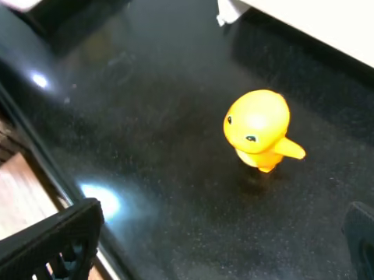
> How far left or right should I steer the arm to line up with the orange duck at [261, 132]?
Looks like 4.3 centimetres to the right.
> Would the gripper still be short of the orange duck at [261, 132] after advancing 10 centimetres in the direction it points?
Yes
